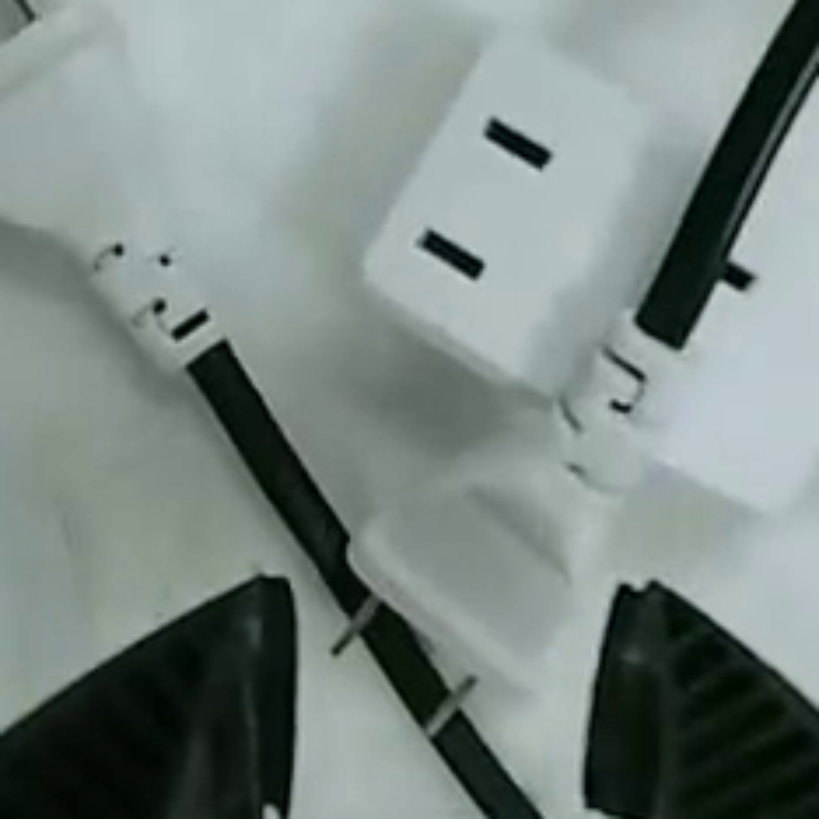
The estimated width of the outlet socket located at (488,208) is 2.3 cm.
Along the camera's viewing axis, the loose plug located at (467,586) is 16.3 cm out.
